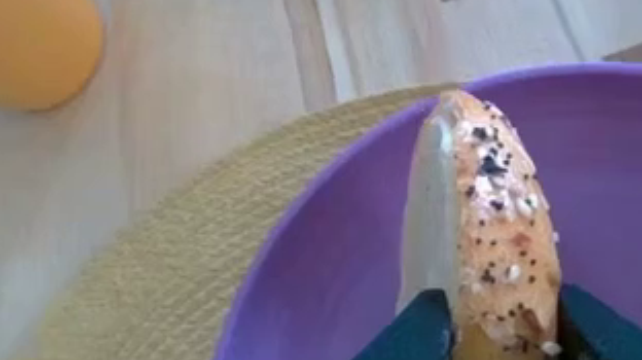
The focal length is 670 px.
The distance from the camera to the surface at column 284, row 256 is 19.4 centimetres.
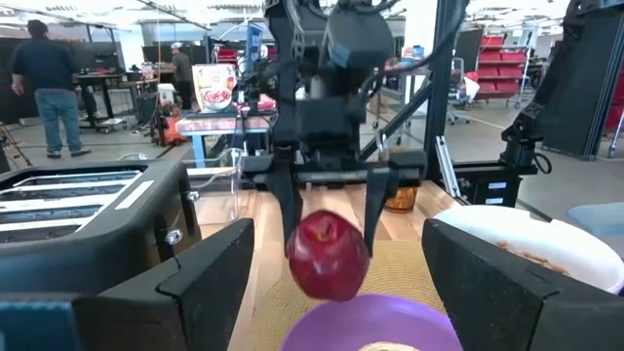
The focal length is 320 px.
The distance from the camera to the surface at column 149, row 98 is 473.5 centimetres.
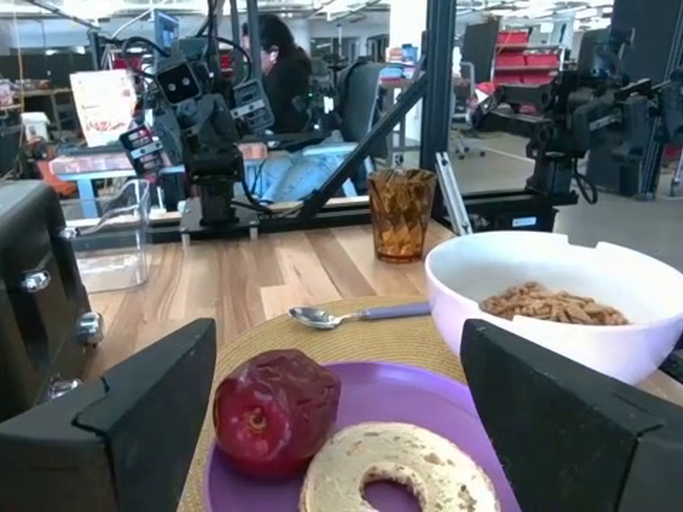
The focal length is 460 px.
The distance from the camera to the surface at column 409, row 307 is 50.1 centimetres.
